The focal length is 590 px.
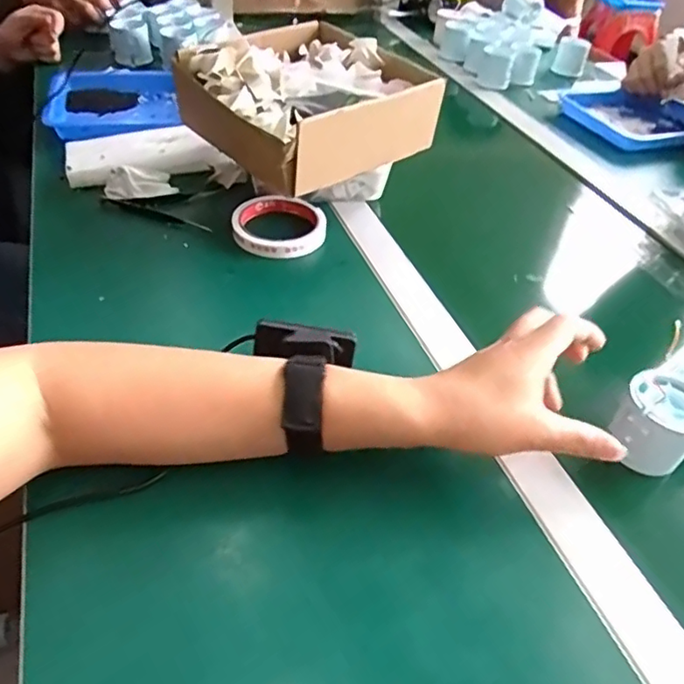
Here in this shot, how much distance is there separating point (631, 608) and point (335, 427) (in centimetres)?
19.6

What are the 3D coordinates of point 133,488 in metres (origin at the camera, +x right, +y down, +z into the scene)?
(-0.130, 0.091, 0.366)

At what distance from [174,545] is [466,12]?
3.707 ft

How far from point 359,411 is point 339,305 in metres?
0.233

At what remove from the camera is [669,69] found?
0.889m

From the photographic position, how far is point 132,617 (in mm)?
317

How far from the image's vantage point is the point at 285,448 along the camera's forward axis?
377 mm

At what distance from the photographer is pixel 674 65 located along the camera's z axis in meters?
0.901

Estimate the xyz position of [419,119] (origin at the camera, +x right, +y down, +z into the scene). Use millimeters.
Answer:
(75, -214, 565)

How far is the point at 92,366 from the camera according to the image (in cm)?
33.9

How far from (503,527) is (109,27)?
2.940 feet

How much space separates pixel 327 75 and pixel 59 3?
0.633m

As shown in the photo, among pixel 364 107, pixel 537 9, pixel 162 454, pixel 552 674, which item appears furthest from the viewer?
pixel 537 9

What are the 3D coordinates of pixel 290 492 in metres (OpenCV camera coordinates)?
(-0.032, 0.095, 0.371)

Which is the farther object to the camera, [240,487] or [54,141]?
[54,141]

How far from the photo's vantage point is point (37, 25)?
829 mm

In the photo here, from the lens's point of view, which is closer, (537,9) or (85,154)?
(85,154)

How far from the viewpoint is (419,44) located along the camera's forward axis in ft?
3.903

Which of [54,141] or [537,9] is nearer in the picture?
[54,141]

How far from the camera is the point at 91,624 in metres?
0.310

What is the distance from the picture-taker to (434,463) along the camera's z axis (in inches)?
15.36

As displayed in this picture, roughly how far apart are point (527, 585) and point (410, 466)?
9.8 centimetres

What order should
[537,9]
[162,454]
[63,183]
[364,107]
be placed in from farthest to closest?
[537,9] > [63,183] > [364,107] > [162,454]
